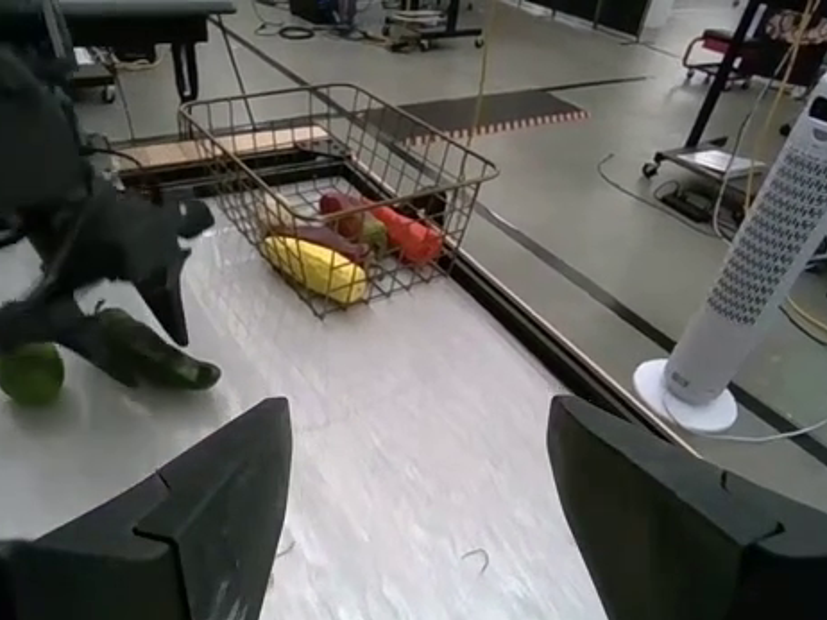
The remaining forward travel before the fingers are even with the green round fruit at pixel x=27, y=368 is 28.7 centimetres.
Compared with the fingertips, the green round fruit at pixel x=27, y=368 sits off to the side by 26.0 centimetres left.
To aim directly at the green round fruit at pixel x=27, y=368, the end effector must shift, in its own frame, down.
